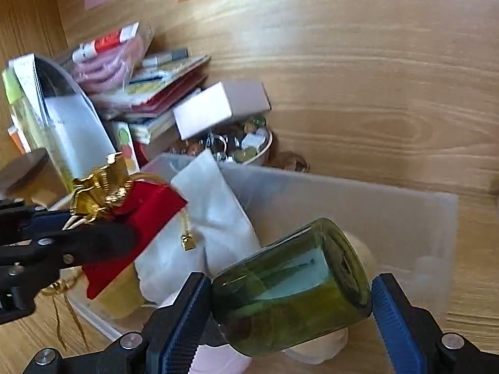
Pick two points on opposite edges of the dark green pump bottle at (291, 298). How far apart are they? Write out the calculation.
Real size: about 3.7 cm
Endpoints: (264, 248), (313, 338)
Size in the image = sqrt((313 - 264)^2 + (338 - 248)^2) = 102 px
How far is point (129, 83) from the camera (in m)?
0.28
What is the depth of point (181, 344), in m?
0.08
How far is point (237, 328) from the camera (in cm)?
10.8
